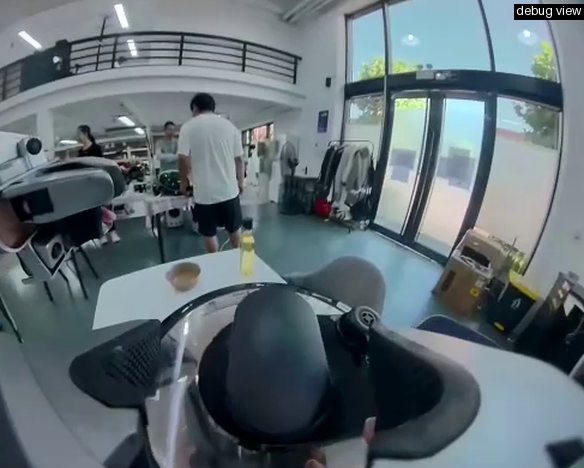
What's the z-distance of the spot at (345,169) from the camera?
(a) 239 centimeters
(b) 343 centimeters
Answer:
(b)
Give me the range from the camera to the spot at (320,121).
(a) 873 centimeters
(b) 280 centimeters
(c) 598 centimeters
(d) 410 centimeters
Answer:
(d)
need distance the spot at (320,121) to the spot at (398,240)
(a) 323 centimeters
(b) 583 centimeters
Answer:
(a)
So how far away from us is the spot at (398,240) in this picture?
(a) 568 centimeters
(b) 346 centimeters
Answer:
(b)
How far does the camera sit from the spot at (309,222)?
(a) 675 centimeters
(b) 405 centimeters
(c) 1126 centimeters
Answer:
(b)
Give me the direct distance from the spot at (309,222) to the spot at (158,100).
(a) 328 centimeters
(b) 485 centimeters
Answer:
(b)
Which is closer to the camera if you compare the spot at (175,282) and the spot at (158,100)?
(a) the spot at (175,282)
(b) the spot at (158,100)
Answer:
(a)
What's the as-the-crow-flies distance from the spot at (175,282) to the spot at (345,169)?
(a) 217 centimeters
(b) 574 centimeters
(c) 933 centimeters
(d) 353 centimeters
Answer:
(d)
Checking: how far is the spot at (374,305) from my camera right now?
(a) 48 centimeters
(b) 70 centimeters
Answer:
(b)
